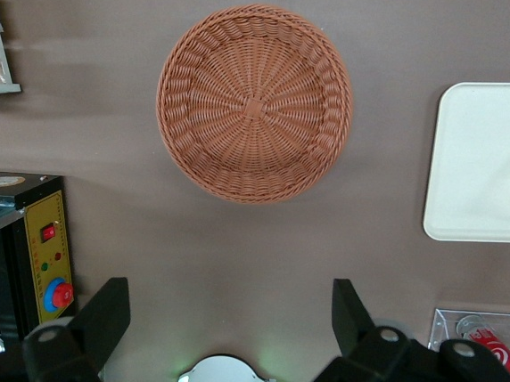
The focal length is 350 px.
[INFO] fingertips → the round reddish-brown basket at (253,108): 16.6 in.
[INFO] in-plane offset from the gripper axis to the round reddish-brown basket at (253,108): 0.2 in to the right, 3.5 in up.
